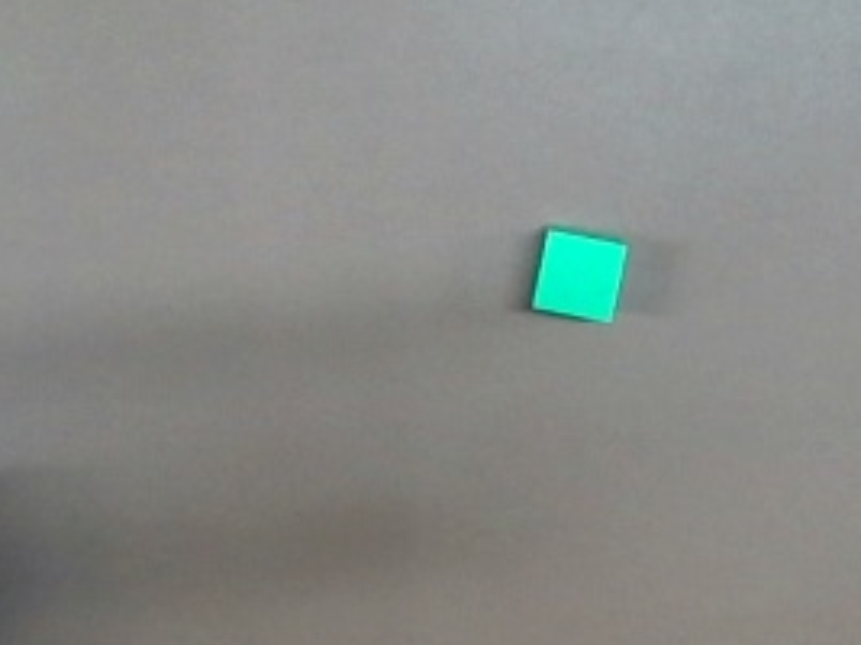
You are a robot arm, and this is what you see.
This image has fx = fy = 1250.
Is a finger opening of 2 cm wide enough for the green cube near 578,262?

No

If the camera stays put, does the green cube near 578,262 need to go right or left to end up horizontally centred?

Left

